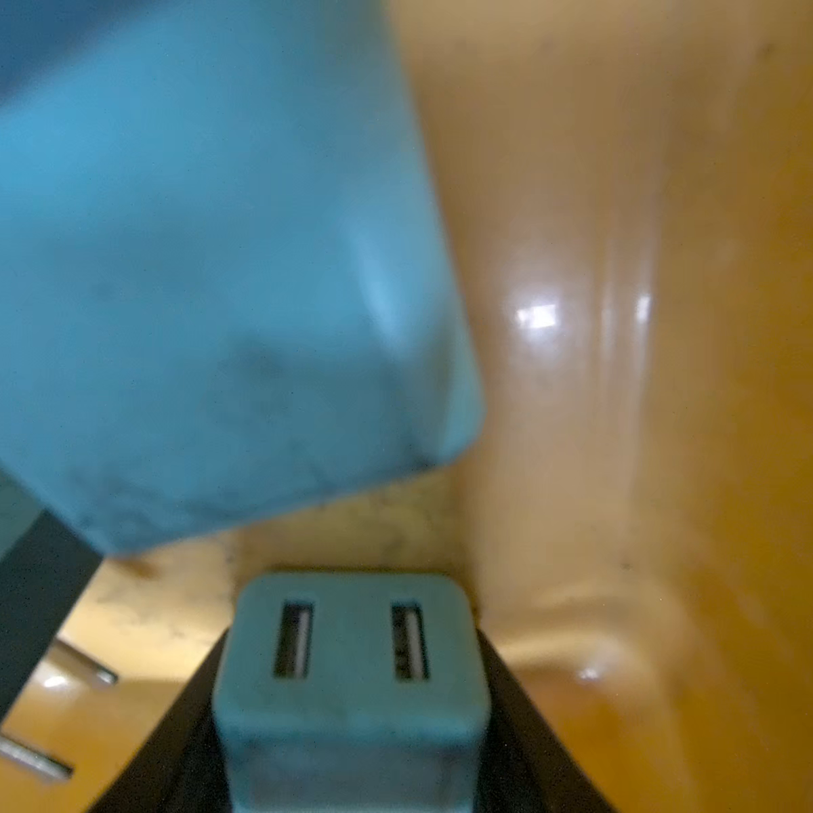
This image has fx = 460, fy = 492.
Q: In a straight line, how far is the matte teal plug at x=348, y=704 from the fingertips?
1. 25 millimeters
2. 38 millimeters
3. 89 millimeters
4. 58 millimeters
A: 1
